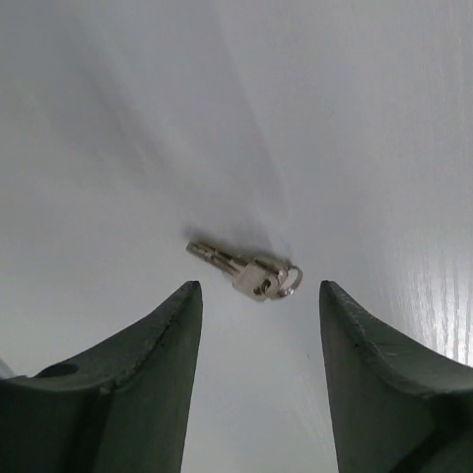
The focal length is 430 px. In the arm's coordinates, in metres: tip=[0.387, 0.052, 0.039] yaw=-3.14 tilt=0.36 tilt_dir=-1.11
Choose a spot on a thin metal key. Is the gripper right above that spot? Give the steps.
Thin metal key: at (256, 271)
Where the gripper would land: (272, 243)
Gap right in the picture ≈ -0.006 m
Gap up in the picture ≈ -0.015 m
Picture right, in the arm's axes = (cos(yaw), sin(yaw)) = (cos(-3.14), sin(-3.14)) = (-1.000, -0.002)
Picture up, in the arm's axes = (-sin(yaw), cos(yaw)) = (0.002, -1.000)
Move = gap right × picture right + gap up × picture up = -0.006 × (-1.000, -0.002) + (-0.015) × (0.002, -1.000) = (0.006, 0.015) m
New position = tip + move = (0.387, 0.052) + (0.006, 0.015) = (0.393, 0.067) m
Length of the move = √(0.006² + 0.015²) = 0.016 m
Lined up (within 0.02 m)? 0.016 < 0.02, so yes
